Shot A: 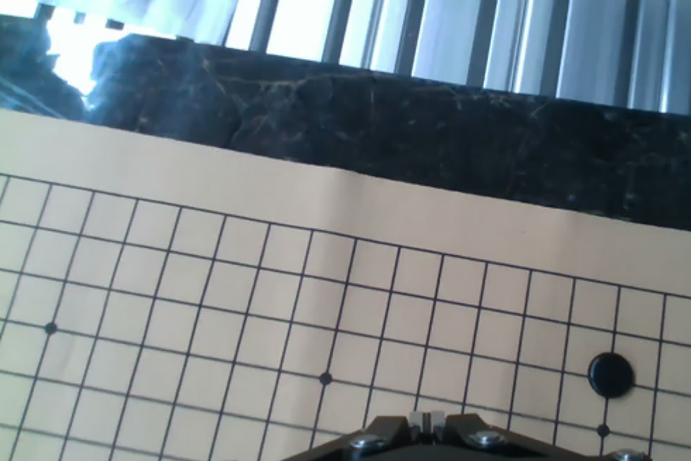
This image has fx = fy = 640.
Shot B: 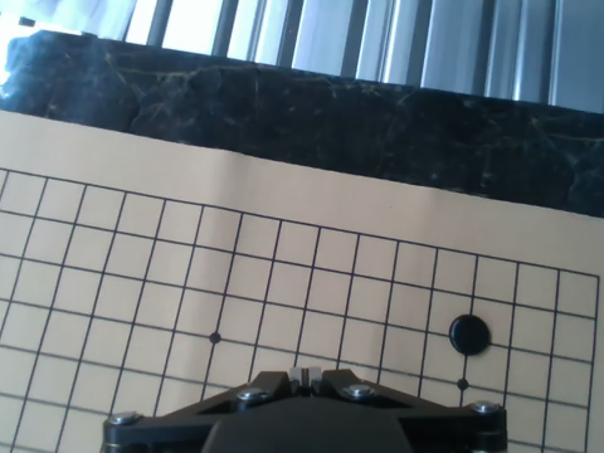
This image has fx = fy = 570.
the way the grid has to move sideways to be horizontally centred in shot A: right.
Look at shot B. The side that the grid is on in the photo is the left.
